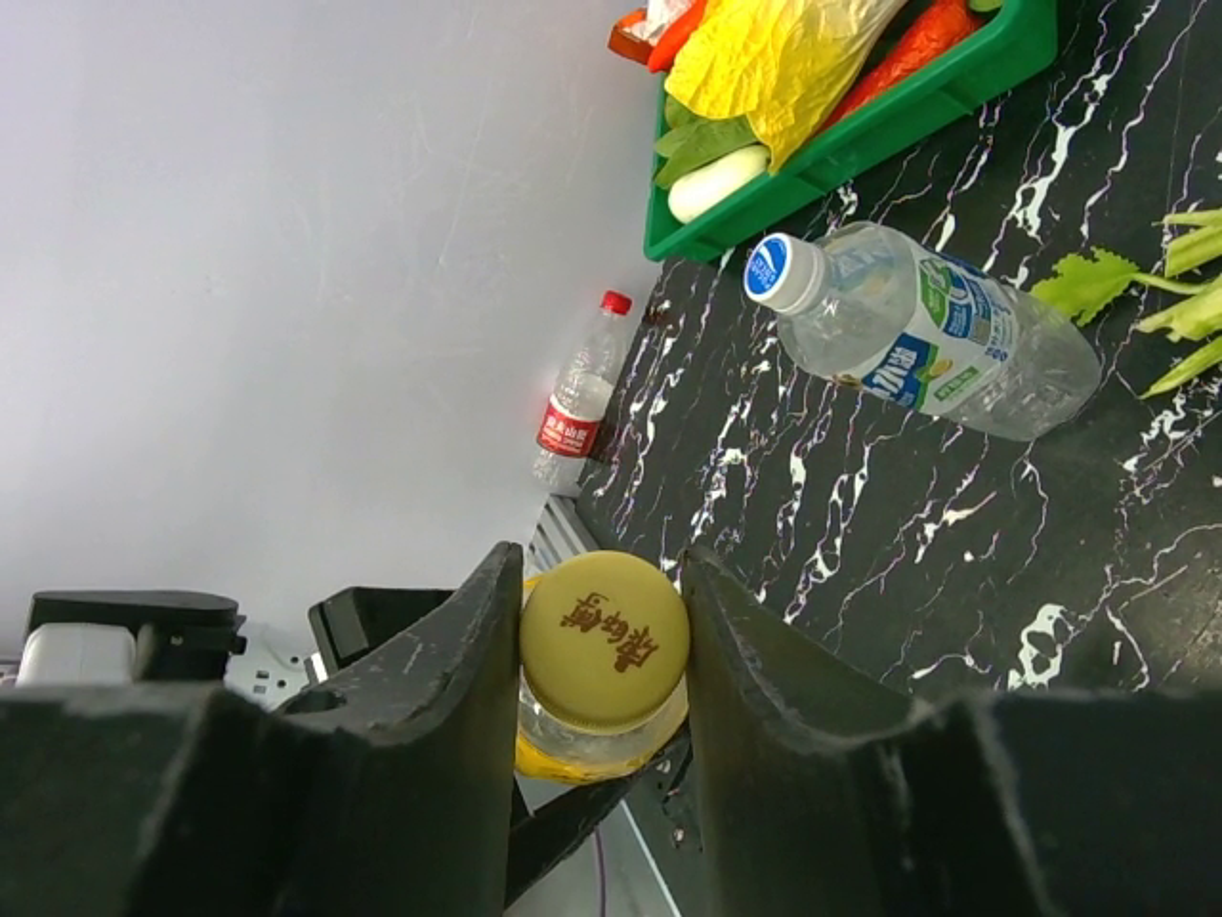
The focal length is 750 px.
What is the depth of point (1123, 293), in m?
0.377
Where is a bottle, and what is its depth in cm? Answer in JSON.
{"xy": [884, 316], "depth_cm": 30.9}
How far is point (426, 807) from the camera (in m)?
0.066
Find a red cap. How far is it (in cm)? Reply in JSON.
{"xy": [617, 304], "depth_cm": 80.8}
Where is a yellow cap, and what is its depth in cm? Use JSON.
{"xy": [604, 619], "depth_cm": 12.6}
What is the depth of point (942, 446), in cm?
45.6
